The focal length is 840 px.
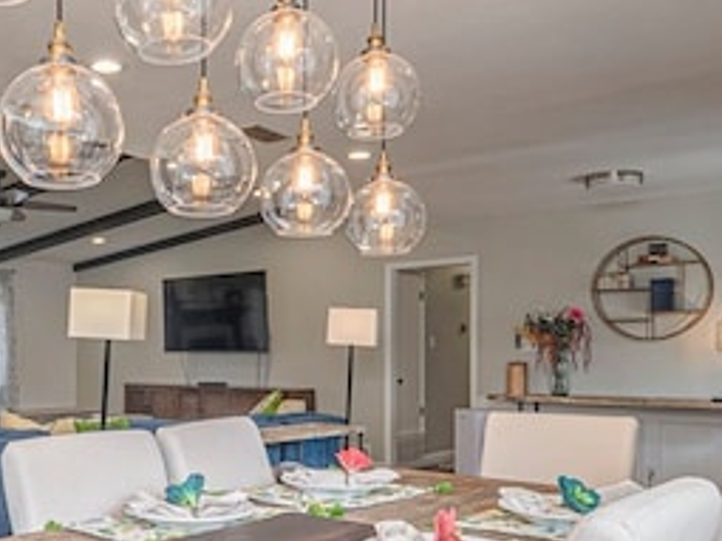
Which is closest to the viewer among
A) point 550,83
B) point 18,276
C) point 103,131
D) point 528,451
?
point 103,131

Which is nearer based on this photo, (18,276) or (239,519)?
(239,519)

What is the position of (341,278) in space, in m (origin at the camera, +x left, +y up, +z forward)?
(0.25, -0.10, 8.58)

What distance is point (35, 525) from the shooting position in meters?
1.79

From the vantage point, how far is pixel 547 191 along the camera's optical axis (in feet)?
22.7

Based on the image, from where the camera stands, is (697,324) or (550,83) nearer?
(550,83)

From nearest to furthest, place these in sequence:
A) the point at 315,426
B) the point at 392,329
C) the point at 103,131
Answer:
the point at 103,131 < the point at 315,426 < the point at 392,329

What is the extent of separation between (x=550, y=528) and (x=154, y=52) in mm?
1361

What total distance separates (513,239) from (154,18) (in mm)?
6204

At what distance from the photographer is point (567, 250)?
7497 mm

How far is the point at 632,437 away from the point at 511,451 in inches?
14.7

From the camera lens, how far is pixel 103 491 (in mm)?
1992

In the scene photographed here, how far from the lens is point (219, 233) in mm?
9303

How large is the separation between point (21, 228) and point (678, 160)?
251 inches

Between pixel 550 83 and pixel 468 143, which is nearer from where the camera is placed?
pixel 550 83

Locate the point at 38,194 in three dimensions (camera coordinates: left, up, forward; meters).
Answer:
(3.08, 0.75, 7.65)

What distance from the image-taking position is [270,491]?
7.42 feet

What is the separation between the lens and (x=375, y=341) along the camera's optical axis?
7.22 meters

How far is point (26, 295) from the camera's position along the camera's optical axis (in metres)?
10.1

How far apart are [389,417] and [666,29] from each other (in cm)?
519

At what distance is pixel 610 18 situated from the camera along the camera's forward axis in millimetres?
3503

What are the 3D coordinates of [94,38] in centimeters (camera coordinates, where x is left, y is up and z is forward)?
(108, 95, 333)

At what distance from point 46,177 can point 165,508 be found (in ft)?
2.69
